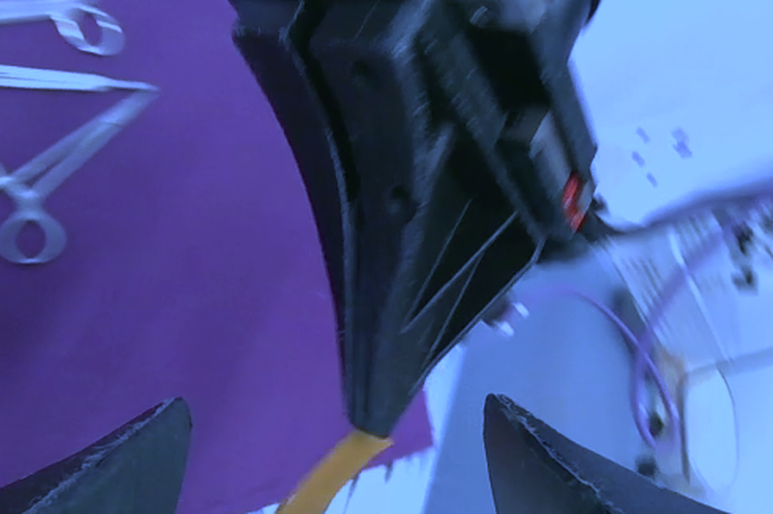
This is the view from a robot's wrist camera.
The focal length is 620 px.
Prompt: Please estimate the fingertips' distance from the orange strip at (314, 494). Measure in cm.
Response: 5.3 centimetres

